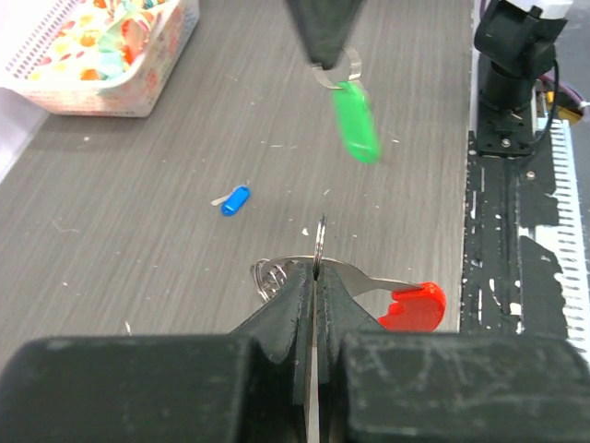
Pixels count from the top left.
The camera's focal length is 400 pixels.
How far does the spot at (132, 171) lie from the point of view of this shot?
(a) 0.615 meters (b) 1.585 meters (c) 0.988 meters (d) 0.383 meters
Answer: (a)
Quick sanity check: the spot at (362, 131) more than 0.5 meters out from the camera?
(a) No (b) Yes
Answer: (a)
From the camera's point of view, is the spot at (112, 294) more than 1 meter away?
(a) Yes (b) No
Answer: (b)
